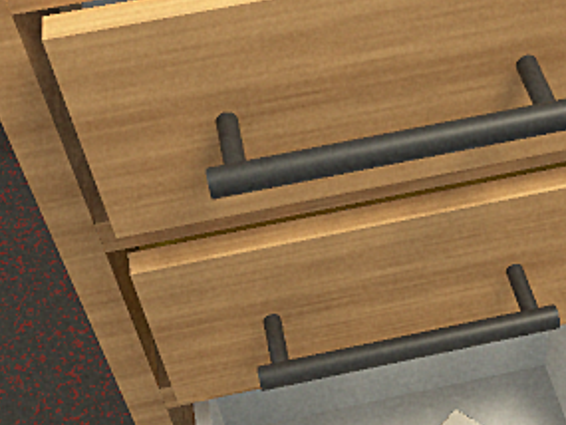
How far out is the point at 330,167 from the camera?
1.216 feet

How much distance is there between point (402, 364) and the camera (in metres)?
0.614

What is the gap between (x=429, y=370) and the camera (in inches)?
24.52

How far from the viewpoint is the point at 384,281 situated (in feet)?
1.552

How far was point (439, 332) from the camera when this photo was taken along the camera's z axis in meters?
0.457

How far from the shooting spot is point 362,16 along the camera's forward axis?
37.2cm
